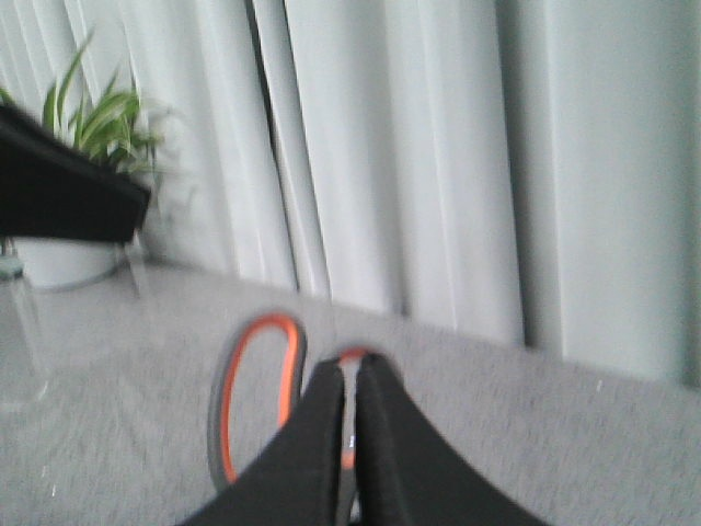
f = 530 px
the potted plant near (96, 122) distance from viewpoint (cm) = 92.6
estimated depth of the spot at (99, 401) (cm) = 51.7
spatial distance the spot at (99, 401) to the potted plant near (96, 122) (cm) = 58.3
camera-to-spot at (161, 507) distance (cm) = 36.2
